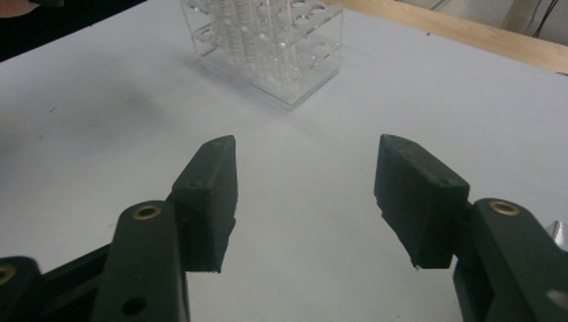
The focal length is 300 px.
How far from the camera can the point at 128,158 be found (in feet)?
0.88

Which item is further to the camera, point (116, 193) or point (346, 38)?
point (346, 38)

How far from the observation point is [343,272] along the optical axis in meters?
0.19

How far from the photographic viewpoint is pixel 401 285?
0.19m

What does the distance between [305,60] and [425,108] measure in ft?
0.41

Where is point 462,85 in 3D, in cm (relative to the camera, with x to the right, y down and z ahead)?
(18.2, -7.7, 30.0)

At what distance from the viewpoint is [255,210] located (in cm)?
22.7

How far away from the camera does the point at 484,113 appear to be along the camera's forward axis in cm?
27.3

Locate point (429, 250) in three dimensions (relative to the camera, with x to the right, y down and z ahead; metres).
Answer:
(0.039, 0.024, 0.079)

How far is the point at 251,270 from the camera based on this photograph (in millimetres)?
199

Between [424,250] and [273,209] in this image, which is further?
[273,209]

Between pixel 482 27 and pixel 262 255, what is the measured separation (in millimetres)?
426

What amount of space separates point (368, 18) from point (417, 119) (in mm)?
194

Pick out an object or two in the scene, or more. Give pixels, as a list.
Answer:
- clear rack (270, 44)

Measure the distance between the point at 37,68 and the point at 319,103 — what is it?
0.36 metres

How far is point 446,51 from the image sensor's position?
337mm

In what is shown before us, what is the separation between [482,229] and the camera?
6.6 centimetres

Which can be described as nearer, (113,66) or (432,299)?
(432,299)
